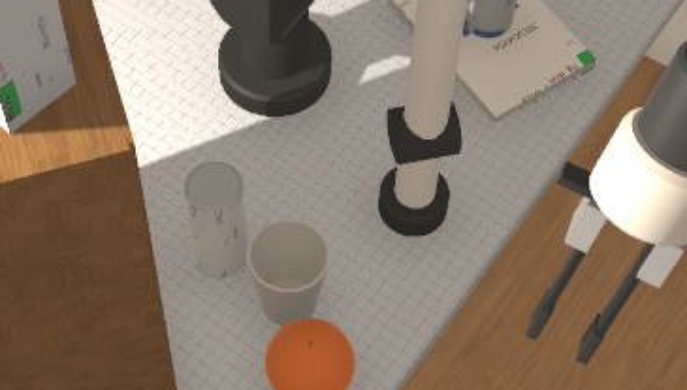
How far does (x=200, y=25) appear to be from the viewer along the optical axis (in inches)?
59.77

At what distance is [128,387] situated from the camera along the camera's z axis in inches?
44.61

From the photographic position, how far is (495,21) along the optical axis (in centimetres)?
147.0

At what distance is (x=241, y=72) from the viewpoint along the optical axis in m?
1.446

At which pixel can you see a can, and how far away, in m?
[217,219], 1.263 m

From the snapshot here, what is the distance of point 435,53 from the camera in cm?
115.7

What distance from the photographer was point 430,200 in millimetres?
1370

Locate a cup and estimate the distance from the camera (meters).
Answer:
(288, 266), 1.348 meters

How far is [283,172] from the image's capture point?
142.8 centimetres
